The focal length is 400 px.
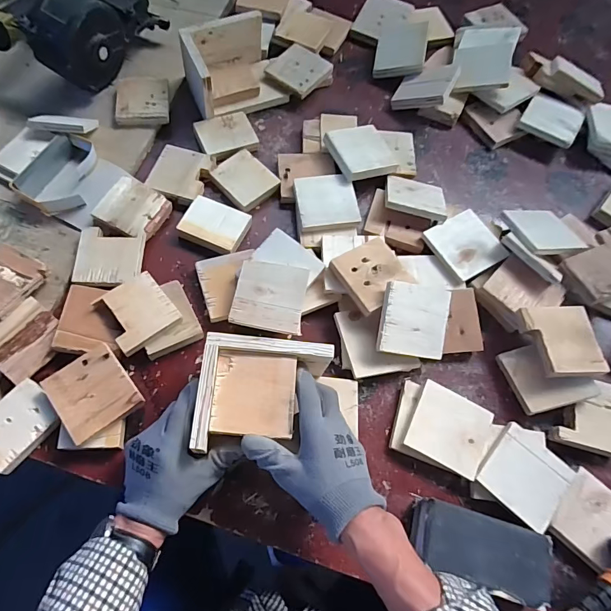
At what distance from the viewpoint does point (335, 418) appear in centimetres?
43.4

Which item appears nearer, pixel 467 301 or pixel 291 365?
pixel 291 365

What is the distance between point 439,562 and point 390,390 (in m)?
0.195

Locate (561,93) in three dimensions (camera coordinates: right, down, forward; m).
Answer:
(0.418, -0.350, 0.767)

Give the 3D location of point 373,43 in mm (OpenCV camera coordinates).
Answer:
(115, -477, 796)

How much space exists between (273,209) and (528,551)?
0.541m

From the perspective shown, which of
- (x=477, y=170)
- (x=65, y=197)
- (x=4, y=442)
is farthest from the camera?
(x=477, y=170)

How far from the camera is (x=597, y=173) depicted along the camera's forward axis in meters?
0.756

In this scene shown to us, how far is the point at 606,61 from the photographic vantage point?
85.5 centimetres

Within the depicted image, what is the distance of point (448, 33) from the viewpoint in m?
0.828

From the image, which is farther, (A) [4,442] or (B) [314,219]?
(B) [314,219]

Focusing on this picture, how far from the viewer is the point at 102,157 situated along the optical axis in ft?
2.038

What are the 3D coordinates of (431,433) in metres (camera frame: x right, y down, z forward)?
(0.146, 0.157, 0.503)

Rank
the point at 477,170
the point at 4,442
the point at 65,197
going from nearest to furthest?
the point at 4,442 → the point at 65,197 → the point at 477,170

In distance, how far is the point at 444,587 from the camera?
1.159ft

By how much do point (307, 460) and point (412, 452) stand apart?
0.546ft

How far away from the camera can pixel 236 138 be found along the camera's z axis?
2.158ft

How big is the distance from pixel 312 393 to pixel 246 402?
71mm

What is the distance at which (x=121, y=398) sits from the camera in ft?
1.434

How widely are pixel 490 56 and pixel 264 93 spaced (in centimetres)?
37.9

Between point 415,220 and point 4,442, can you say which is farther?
point 415,220

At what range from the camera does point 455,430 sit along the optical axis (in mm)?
512

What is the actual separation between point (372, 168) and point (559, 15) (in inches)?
22.82
